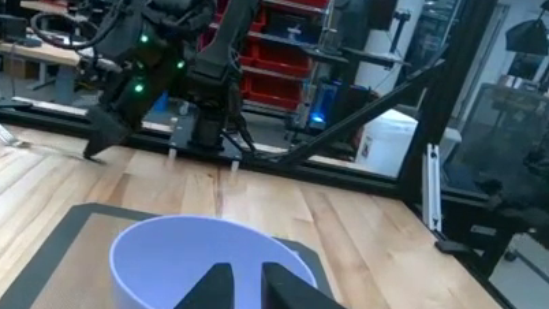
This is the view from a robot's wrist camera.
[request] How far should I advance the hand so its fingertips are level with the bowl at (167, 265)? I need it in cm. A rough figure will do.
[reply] 23 centimeters.
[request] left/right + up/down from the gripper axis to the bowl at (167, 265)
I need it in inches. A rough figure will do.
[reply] 2 inches left and 5 inches down.
